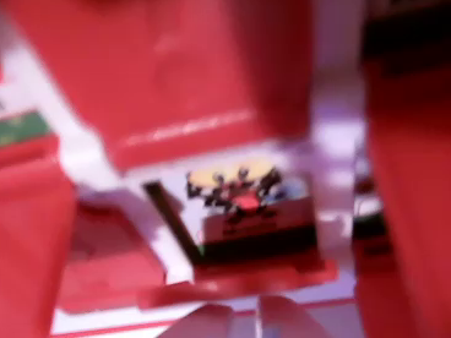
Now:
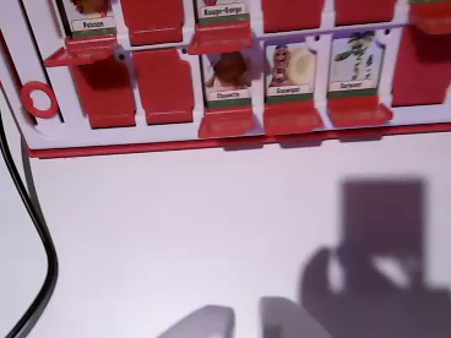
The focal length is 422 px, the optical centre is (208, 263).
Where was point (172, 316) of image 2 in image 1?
out of view
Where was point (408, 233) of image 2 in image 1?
out of view
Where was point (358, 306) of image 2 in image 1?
out of view
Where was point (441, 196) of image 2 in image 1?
out of view
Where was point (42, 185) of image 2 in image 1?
out of view
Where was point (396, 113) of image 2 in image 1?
out of view
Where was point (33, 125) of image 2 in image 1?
out of view
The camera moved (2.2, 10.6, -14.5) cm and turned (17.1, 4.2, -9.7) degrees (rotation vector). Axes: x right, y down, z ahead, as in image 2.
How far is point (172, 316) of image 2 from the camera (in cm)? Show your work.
Match in image 1: out of view, so can't triangulate
Depth ≈ 23.8 cm
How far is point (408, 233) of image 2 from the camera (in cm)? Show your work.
Match in image 1: out of view, so can't triangulate
Depth ≈ 22.5 cm
